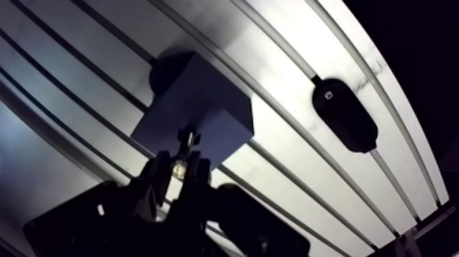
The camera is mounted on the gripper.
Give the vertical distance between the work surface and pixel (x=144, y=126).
About 71 mm.
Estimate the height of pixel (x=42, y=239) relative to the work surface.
About 199 mm.
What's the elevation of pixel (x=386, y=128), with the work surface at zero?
About 0 mm.
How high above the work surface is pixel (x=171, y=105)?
About 71 mm.
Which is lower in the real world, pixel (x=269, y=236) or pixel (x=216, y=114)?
Pixel (x=216, y=114).
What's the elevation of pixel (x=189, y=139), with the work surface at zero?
About 81 mm.
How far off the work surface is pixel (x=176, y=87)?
About 71 mm.
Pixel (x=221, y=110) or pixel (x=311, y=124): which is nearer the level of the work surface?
Pixel (x=311, y=124).
